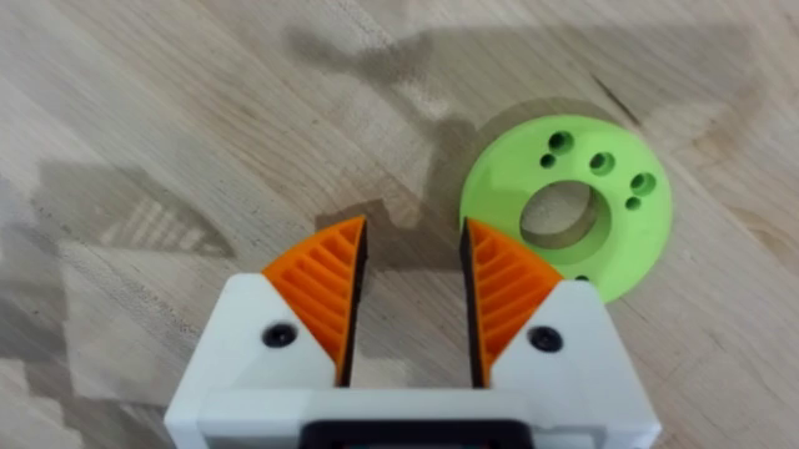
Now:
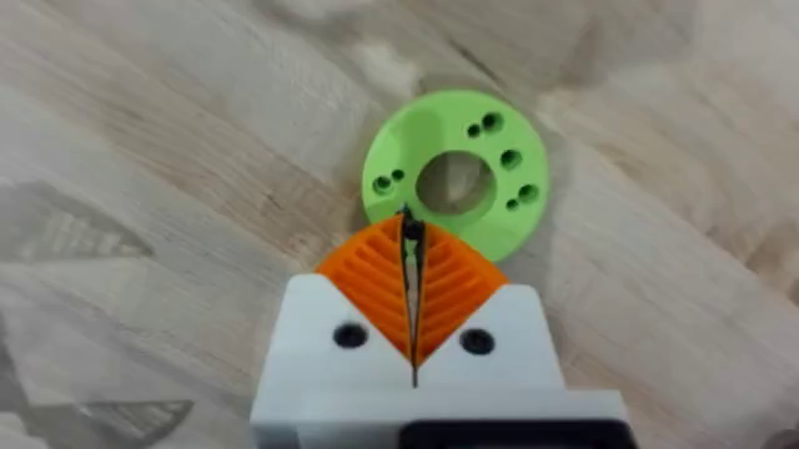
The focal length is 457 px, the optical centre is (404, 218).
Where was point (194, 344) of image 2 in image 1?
hidden
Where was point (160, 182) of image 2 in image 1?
[258, 184]
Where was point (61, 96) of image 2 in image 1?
[178, 82]
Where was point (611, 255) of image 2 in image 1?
[730, 331]
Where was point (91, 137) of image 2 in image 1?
[198, 128]
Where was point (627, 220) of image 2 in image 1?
[755, 295]
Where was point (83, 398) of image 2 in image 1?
[129, 396]
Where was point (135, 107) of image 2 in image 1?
[250, 104]
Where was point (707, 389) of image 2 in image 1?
out of view
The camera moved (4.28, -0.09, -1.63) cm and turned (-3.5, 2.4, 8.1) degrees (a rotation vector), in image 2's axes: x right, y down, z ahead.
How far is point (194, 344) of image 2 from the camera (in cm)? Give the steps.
In image 1: hidden, so can't triangulate
Depth ≈ 27.1 cm
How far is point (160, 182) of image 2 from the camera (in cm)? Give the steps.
In image 1: (258, 184)
Lens distortion: small
Without the rotation = (258, 184) rotated by (3.5, -2.4, -8.1) degrees = (230, 178)
Shift in x = 230 - 160 = 70 px
Pixels from centre = 230 - 404 = -174 px
Depth = (focal length · move right - pixels from centre · move ahead) / shift = (457 · 4.28 - (-174) · (-1.63)) / 70 = (1955.96 - 283.62) / 70 = 1672.34 / 70 = 23.9 cm
